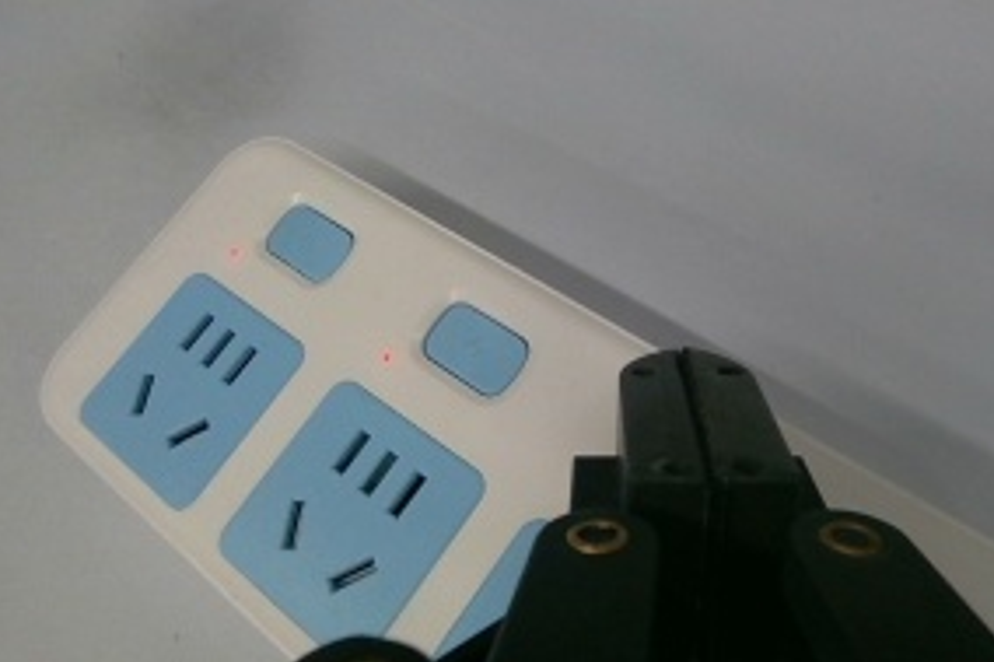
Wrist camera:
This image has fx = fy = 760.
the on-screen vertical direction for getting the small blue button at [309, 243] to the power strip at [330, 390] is down
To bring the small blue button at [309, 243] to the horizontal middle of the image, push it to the right.
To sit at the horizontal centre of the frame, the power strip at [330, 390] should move right.
